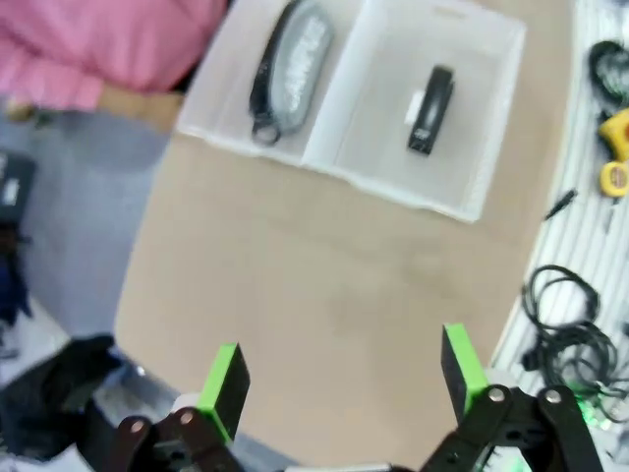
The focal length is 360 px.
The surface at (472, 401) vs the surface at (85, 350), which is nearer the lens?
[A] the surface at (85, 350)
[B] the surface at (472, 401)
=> B
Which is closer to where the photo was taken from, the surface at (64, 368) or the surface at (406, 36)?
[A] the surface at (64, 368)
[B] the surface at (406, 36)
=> B
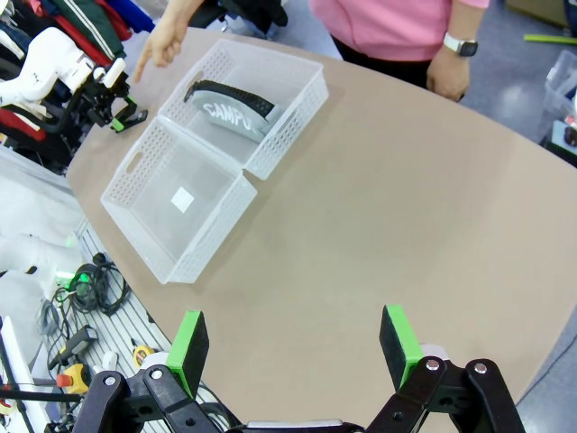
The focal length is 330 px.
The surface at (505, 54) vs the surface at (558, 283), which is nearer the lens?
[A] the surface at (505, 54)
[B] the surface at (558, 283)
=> B
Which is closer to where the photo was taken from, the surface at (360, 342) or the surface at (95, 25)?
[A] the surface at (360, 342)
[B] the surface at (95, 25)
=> A
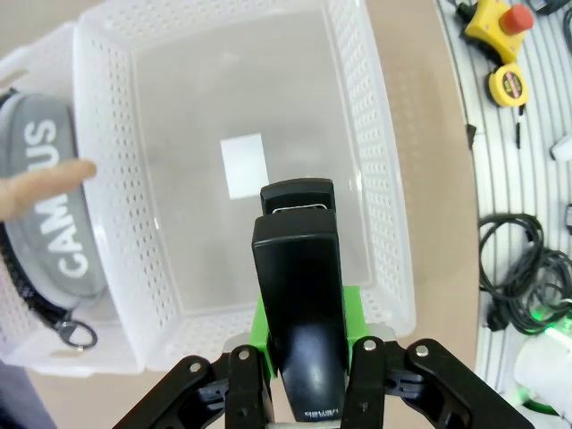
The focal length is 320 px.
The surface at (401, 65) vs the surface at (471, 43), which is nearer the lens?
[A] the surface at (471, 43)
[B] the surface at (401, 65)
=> B
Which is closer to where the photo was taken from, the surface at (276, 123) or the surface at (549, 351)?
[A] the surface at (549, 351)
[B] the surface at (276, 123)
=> B
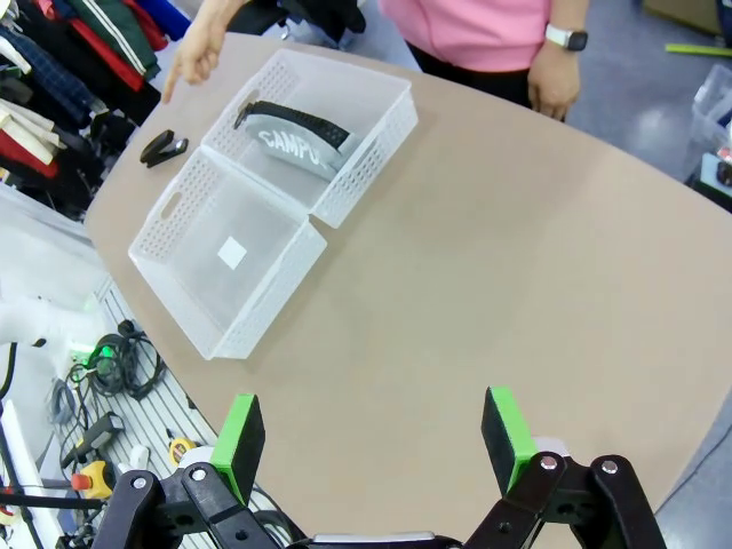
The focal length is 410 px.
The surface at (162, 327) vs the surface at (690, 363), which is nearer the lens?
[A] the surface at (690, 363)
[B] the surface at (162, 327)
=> A
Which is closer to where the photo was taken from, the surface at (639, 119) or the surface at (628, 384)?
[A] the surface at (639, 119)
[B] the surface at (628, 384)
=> B
